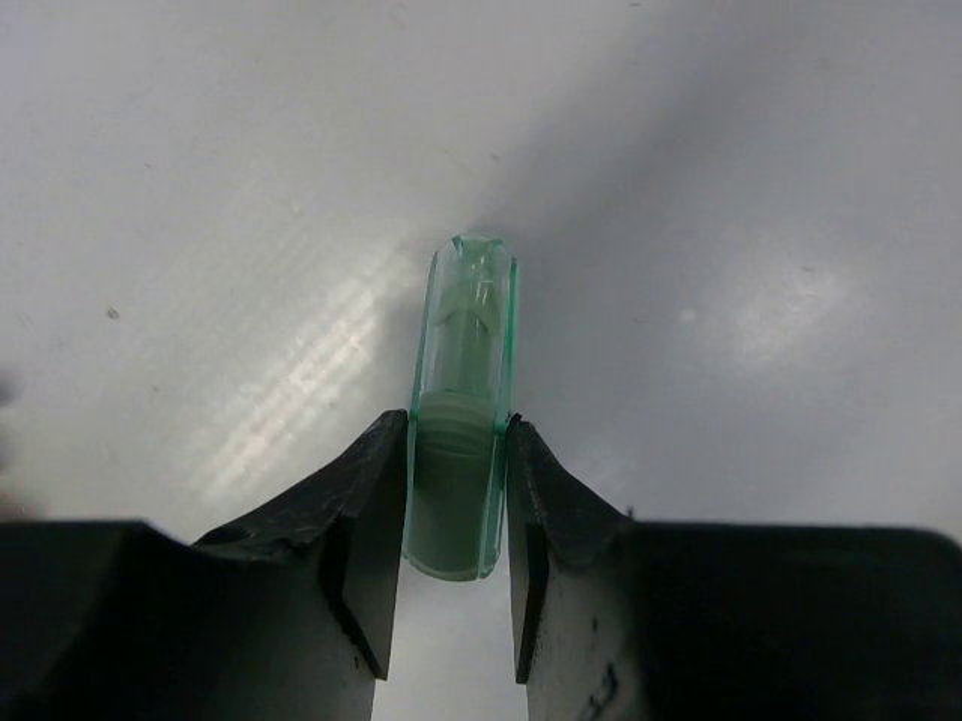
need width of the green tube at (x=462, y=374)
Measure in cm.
2.4
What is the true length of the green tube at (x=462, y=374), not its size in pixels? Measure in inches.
3.2
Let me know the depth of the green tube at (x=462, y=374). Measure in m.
0.142
